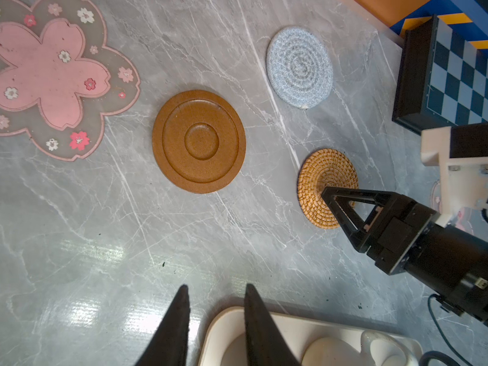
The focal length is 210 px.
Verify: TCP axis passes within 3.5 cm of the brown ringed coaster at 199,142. Yes
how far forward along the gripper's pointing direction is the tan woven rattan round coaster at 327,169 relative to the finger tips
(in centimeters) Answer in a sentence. The approach depth from the fingertips to the tan woven rattan round coaster at 327,169 is about 20.4 cm.
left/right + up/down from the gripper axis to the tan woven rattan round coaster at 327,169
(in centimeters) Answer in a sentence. Aligning the claw with the tan woven rattan round coaster at 327,169 in the gripper's own frame takes 16.0 cm right and 3.2 cm down.
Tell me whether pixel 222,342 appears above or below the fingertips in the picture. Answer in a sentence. In the picture, pixel 222,342 is below the fingertips.
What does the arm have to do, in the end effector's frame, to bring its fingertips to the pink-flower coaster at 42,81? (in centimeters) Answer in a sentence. Using the gripper's own axes, the move from the fingertips to the pink-flower coaster at 42,81 is 16.4 cm left, 7.8 cm up and 15.5 cm forward.
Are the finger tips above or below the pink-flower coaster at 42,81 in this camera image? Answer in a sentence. In the camera image, the finger tips are below the pink-flower coaster at 42,81.
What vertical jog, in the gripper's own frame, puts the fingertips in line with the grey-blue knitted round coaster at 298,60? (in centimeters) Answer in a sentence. For the arm to point straight at the grey-blue knitted round coaster at 298,60, its up/down shift in the gripper's own frame is 9.8 cm up.
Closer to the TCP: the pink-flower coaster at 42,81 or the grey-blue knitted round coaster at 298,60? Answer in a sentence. Between the pink-flower coaster at 42,81 and the grey-blue knitted round coaster at 298,60, the end effector is closest to the pink-flower coaster.
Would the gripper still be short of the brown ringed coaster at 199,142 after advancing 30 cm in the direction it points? No
